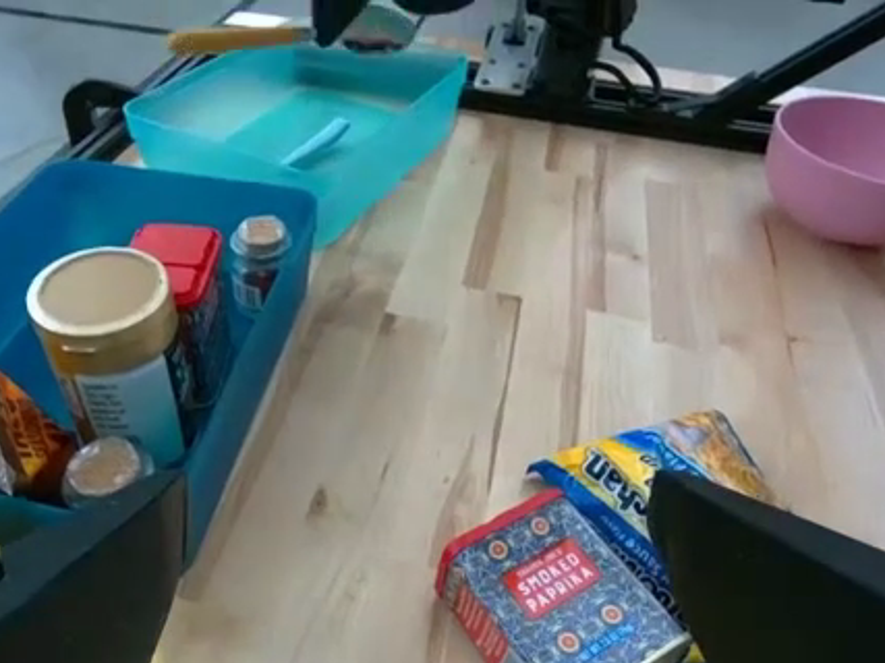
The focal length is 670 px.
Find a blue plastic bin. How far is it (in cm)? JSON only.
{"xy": [241, 110], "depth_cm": 61.8}
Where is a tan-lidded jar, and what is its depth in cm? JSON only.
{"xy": [102, 313], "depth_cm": 28.3}
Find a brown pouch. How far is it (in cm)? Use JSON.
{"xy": [19, 456], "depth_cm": 27.5}
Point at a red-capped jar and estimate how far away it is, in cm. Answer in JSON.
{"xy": [181, 245], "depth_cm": 35.5}
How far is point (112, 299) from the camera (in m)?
0.29
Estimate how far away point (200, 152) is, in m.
0.48
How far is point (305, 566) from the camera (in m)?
0.32
